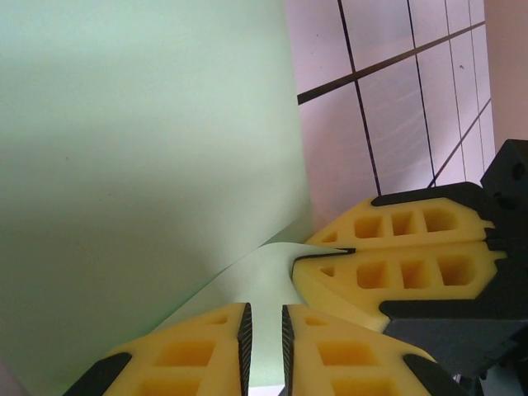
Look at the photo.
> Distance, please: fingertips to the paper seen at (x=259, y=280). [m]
Around 0.025 m
